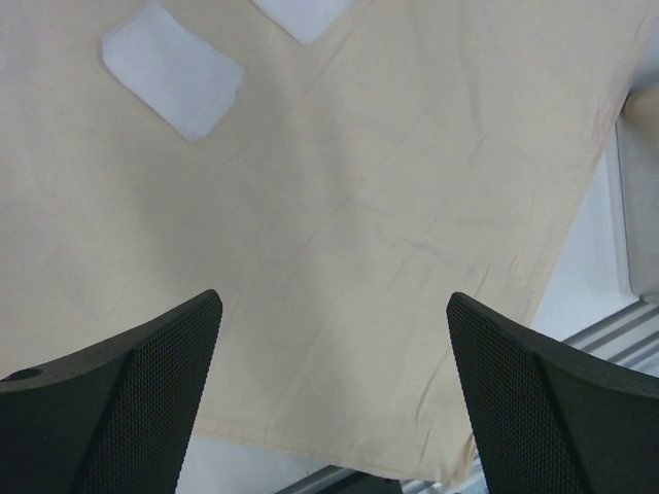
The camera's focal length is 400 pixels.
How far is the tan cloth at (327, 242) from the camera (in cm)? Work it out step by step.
True span ≈ 33.2 cm
Endpoints: (327, 31), (327, 460)
Span in the image = 460 − 31 = 429 px
Distance = focal length × true span ÷ span in the image = 400 × 33.2 ÷ 429 = 31.0 cm
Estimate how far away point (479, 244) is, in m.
0.35
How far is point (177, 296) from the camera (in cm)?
27.4
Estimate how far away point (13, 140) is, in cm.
23.0
